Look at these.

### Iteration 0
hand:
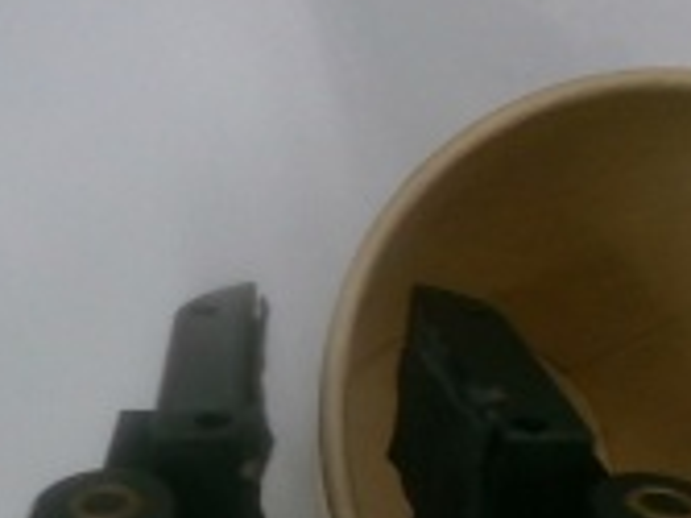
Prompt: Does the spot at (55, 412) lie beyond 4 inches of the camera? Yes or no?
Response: yes


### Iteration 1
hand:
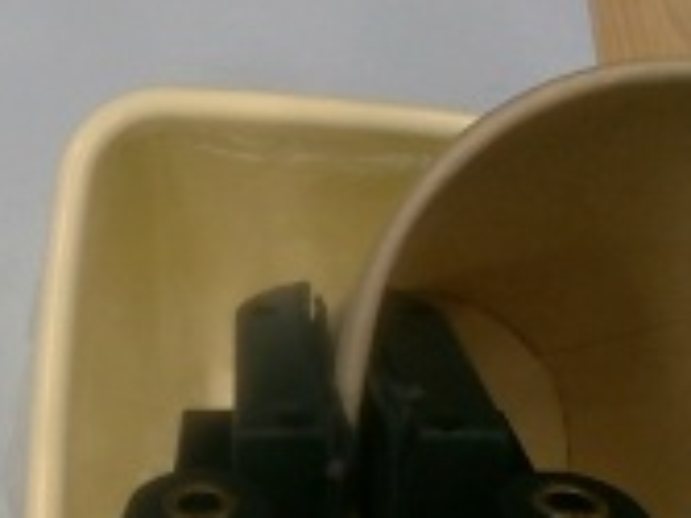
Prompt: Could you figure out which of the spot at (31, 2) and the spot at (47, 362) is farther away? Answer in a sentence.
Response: Comparing the spot at (47, 362) and the spot at (31, 2), the more distant object is the spot at (31, 2).

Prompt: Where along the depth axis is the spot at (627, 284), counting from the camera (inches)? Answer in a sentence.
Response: The picture puts the spot at (627, 284) at a depth of 6.4 inches.

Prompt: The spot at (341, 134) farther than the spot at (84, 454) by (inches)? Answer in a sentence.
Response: Seen from the camera, the spot at (341, 134) lies further off than the spot at (84, 454) by about 1.3 inches.

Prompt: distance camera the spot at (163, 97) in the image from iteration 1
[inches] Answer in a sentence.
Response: Looking through the camera, the spot at (163, 97) in the image from iteration 1 is about 8.7 inches away.

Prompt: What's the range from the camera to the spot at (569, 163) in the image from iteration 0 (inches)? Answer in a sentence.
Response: The distance between the camera and the spot at (569, 163) in the image from iteration 0 comes out to 3.7 inches.

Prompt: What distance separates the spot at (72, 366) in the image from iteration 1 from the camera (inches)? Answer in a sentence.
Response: The distance from the camera to the spot at (72, 366) in the image from iteration 1 is 7.7 inches.

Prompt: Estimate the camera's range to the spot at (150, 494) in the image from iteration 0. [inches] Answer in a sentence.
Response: The distance from the camera to the spot at (150, 494) in the image from iteration 0 is 2.9 inches.

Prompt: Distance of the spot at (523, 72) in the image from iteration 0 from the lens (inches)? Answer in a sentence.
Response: Relative to the camera, the spot at (523, 72) in the image from iteration 0 sits at a depth of 7.6 inches.

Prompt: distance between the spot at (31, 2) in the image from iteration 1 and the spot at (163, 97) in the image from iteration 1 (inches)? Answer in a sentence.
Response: The vector from the spot at (31, 2) in the image from iteration 1 to the spot at (163, 97) in the image from iteration 1 has a length of 7.6 inches.

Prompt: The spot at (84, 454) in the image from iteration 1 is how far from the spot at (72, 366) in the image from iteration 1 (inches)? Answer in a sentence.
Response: The straight-line distance between the spot at (72, 366) in the image from iteration 1 and the spot at (84, 454) in the image from iteration 1 is 0.9 inches.

